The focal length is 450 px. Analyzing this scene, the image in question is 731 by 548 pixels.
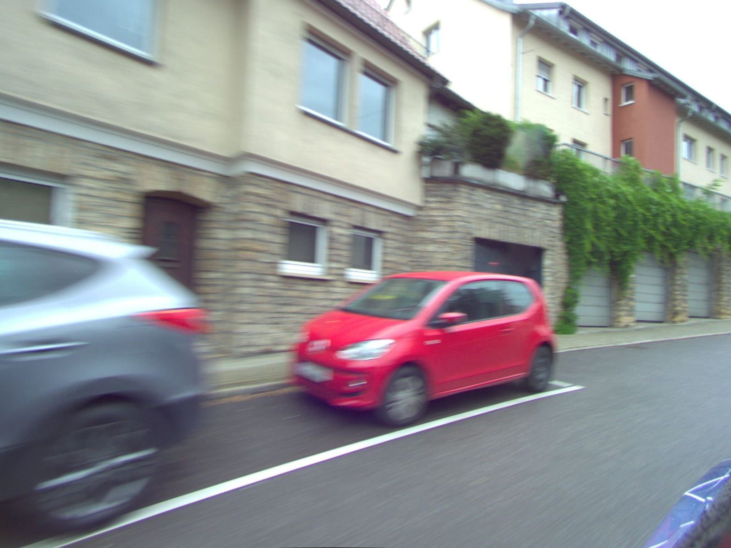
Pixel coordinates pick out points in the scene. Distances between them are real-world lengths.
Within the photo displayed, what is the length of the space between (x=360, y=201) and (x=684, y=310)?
38.0ft

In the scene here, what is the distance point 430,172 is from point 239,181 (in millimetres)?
4621

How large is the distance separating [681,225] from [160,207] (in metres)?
14.2

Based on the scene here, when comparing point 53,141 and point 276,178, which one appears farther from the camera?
point 276,178

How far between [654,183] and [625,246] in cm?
285

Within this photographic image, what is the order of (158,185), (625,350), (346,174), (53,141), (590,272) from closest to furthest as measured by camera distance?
(53,141), (158,185), (346,174), (625,350), (590,272)

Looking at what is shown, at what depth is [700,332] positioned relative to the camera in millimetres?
12002

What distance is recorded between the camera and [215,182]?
690cm

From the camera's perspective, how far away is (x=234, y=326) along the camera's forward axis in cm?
678

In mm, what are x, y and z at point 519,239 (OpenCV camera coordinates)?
(3512, -759, 10685)

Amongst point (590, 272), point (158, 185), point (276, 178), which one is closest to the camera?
point (158, 185)

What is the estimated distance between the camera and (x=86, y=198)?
5499 millimetres

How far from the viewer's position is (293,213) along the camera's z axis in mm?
7589

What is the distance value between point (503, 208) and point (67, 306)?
951 centimetres

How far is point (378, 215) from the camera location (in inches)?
356

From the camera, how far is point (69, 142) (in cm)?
534

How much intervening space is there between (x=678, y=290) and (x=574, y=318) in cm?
507

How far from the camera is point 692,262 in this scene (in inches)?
594

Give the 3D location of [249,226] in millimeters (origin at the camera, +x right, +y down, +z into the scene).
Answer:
(-1768, -699, 6767)

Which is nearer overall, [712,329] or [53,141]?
[53,141]

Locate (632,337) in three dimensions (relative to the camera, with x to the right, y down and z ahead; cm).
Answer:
(601, 138, 1074)

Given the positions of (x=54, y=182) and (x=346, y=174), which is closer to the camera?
(x=54, y=182)

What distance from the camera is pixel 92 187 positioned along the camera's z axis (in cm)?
556
